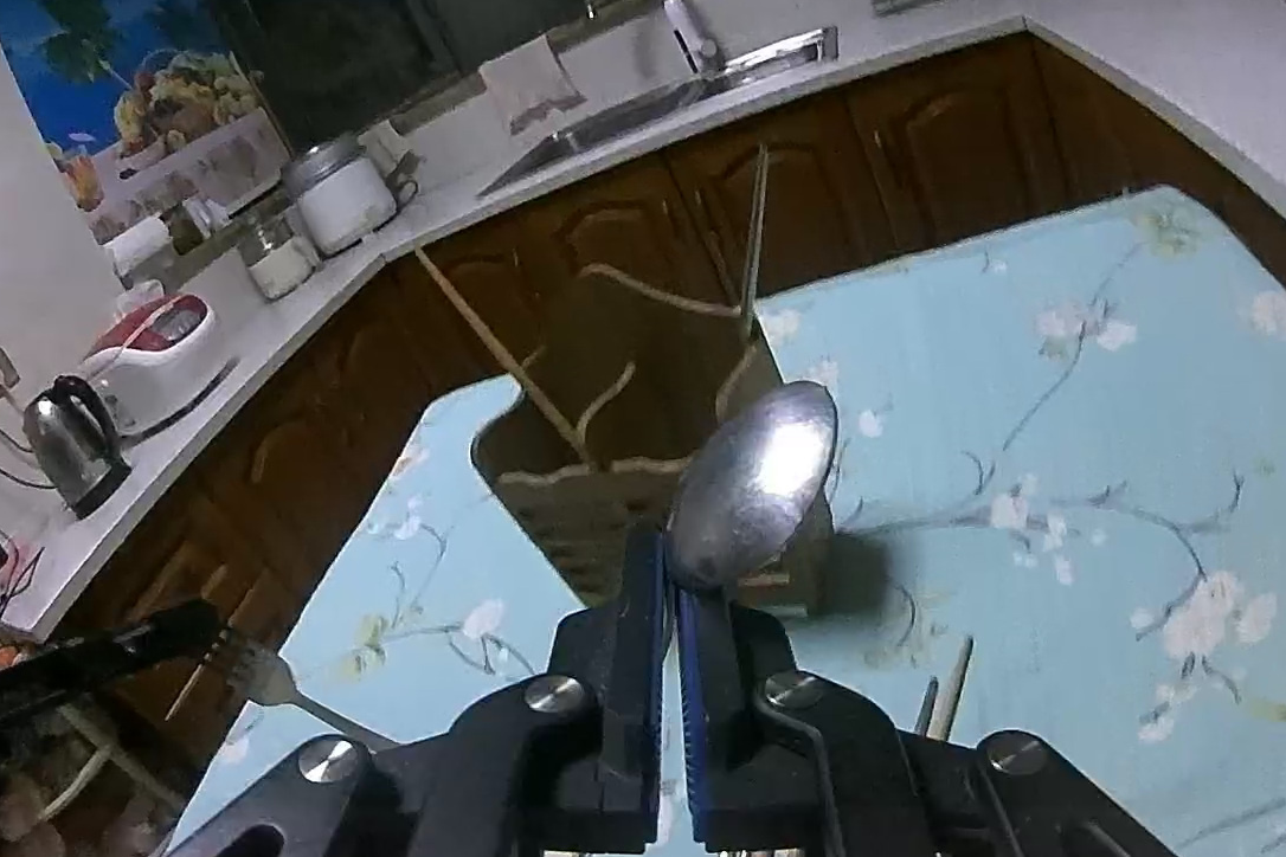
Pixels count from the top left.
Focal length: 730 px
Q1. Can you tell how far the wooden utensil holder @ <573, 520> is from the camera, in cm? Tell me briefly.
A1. Seen from the camera, the wooden utensil holder @ <573, 520> lies at a depth of 36.4 centimetres.

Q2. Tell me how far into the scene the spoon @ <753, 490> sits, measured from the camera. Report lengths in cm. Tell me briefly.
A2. The distance from the camera to the spoon @ <753, 490> is 10.5 centimetres.

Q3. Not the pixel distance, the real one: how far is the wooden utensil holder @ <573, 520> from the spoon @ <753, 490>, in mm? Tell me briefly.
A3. Measured point to point, the wooden utensil holder @ <573, 520> and the spoon @ <753, 490> are 273 millimetres apart.

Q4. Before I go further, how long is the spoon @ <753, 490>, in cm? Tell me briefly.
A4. End to end, the spoon @ <753, 490> spans about 3.6 centimetres.

